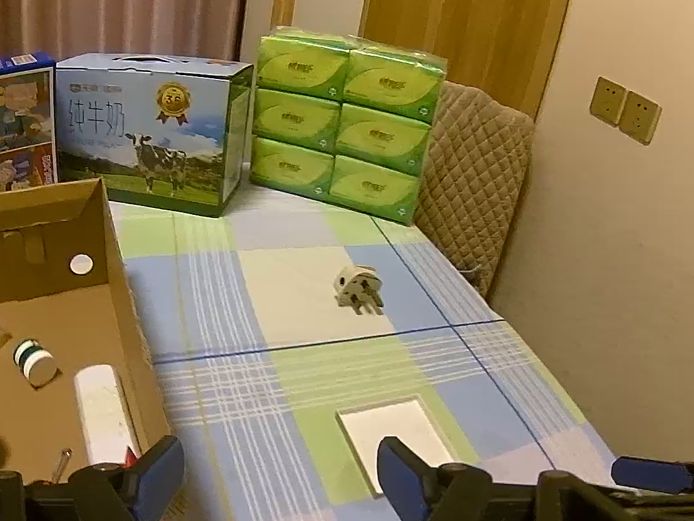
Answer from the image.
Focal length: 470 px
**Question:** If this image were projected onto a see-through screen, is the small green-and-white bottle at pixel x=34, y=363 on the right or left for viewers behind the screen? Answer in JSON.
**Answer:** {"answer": "right"}

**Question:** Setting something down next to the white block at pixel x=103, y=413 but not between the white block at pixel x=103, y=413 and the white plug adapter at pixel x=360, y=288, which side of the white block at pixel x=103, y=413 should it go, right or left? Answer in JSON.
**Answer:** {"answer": "left"}

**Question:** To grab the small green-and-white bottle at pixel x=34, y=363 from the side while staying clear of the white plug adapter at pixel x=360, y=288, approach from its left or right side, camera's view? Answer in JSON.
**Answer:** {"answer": "left"}

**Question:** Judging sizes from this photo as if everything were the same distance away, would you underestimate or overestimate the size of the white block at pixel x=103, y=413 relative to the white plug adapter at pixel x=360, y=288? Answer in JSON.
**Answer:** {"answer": "overestimate"}

